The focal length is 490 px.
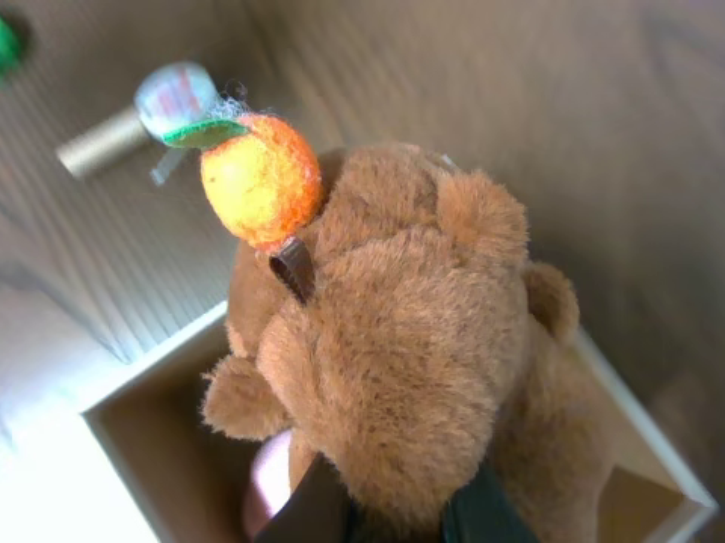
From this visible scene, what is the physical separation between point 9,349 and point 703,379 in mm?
425

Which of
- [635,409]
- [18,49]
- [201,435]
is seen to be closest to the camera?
[635,409]

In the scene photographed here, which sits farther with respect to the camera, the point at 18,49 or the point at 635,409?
the point at 18,49

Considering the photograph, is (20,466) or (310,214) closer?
(310,214)

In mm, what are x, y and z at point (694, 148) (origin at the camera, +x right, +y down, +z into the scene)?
(231, -86, 323)

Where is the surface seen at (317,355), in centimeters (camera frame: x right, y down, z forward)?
(-0.7, 1.3, 7.5)

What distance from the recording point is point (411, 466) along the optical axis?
65 mm

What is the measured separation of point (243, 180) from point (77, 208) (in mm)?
283

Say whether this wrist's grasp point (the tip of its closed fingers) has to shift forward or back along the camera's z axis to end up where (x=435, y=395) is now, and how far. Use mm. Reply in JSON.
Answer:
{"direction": "back", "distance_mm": 26}

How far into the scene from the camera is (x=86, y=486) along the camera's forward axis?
28.7 centimetres

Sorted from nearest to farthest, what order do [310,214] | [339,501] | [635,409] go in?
[339,501] → [310,214] → [635,409]

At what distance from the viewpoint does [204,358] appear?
25.0 cm

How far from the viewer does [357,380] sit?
0.233 ft

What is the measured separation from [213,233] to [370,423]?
26.6cm

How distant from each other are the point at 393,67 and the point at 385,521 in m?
0.32

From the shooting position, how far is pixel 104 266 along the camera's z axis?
0.31m

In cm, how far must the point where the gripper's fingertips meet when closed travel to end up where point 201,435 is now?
22.2

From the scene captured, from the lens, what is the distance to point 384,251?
7.9 centimetres

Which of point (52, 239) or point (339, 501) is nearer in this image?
point (339, 501)

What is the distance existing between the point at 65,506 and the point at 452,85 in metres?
0.35

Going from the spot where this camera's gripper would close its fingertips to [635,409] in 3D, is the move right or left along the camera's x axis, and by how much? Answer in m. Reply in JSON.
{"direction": "right", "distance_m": 0.110}

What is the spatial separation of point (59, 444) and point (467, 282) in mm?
303

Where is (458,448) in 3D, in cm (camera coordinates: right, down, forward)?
(1.3, 2.4, 6.6)

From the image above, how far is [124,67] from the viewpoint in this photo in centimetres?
33.2

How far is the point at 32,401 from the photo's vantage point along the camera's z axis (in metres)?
0.29

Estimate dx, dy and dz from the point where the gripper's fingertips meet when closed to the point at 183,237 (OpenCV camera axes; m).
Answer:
(-0.117, -0.056, 0.217)

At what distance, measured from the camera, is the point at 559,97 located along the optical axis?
0.33 meters
